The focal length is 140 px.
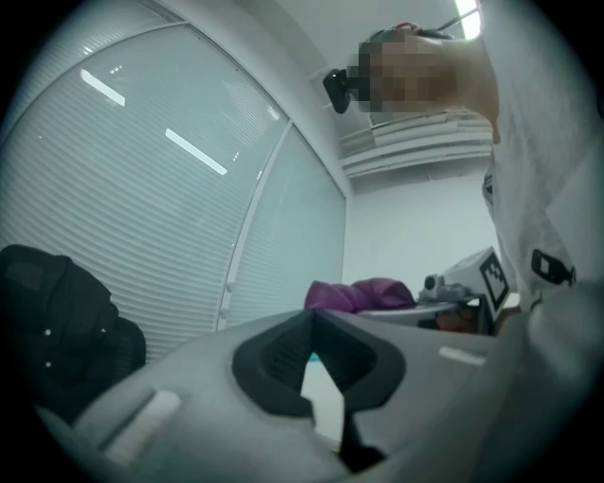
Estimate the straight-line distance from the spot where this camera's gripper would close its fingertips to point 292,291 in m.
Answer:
0.793

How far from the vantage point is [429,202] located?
1.345 m

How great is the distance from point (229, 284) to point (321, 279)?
0.761 m

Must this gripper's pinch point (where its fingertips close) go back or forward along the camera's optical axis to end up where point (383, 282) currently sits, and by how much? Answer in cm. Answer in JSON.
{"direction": "forward", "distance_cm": 2.4}

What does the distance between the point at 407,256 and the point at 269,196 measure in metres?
1.380

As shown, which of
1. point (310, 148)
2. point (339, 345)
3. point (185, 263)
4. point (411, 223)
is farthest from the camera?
point (411, 223)

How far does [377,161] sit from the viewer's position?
1570mm

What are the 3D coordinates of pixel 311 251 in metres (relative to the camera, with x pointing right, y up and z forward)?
(0.042, -0.089, 1.058)

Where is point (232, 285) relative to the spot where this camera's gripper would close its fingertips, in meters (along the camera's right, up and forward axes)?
(-0.309, -0.135, 0.418)

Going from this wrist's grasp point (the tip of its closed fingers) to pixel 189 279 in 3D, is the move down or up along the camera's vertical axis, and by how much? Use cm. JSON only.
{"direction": "down", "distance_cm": 9.4}

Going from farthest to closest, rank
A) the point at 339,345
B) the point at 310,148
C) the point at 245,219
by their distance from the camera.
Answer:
the point at 310,148, the point at 245,219, the point at 339,345

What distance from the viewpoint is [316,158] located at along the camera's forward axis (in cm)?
124.9

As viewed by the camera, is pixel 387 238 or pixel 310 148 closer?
pixel 310 148

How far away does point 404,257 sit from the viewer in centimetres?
126.1

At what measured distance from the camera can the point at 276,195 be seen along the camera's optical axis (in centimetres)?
81.1

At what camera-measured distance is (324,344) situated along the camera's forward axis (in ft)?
0.284

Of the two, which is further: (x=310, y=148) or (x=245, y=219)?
(x=310, y=148)

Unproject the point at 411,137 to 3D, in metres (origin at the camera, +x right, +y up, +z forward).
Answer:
(1.208, 1.174, 1.187)

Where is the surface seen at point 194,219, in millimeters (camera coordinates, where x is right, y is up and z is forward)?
(-421, 77, 454)

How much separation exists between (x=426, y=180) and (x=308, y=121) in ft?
5.437

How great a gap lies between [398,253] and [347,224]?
2.182 feet

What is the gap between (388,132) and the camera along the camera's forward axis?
1.289 metres

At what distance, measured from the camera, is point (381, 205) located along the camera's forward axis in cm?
167.2

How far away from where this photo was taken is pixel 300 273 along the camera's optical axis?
0.931 m

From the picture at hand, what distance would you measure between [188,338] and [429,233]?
1976mm

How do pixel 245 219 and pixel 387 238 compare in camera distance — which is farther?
pixel 387 238

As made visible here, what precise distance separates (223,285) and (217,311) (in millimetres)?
112
